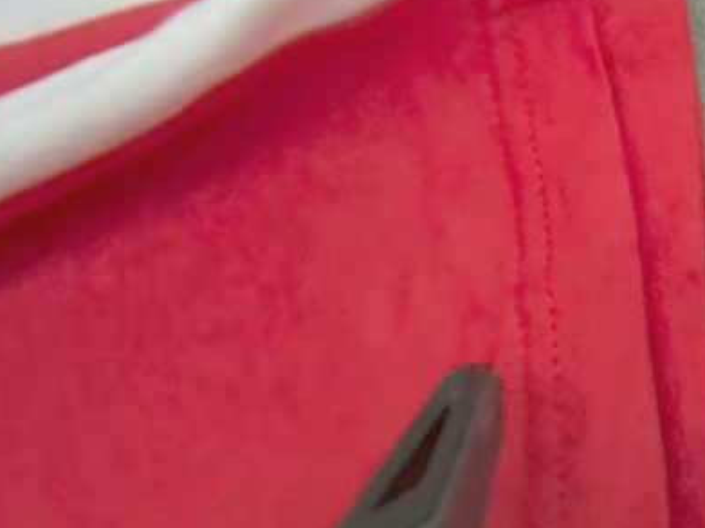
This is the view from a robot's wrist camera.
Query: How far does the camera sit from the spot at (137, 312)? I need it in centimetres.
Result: 14.6 centimetres
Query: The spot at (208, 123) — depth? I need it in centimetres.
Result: 14.6 centimetres
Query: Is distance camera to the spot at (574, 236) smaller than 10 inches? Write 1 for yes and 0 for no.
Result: 1
